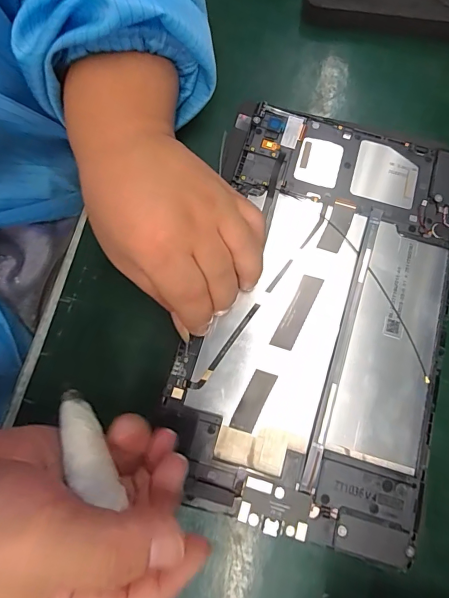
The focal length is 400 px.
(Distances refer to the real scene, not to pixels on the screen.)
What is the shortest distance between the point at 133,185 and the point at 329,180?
0.127 metres

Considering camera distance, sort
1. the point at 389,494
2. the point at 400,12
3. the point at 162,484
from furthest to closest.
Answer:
the point at 400,12
the point at 389,494
the point at 162,484

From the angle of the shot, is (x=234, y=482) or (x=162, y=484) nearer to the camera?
(x=162, y=484)

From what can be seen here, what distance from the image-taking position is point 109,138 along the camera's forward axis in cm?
19.9

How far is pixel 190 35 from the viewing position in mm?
190

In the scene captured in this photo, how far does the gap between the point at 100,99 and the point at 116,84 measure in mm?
12

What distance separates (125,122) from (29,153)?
0.262 ft

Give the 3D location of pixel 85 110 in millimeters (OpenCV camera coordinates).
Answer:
(-71, -99, 195)

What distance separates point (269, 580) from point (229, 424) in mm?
91

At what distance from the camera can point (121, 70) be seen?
195 mm

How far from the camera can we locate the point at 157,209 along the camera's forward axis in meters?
0.194

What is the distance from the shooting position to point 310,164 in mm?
248

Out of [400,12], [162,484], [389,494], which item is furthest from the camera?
[400,12]

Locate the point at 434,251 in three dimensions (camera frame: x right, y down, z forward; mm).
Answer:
(133, -33, 237)

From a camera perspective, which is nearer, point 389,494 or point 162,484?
point 162,484

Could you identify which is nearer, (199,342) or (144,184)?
(144,184)

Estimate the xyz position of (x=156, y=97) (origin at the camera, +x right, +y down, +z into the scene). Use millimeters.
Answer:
(-38, -115, 208)

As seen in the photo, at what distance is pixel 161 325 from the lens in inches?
10.72

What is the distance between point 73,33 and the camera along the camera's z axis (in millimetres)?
170

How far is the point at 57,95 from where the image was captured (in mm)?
203

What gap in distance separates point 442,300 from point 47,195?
10.09 inches

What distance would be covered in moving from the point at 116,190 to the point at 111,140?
0.088ft

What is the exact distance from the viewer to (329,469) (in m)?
0.232
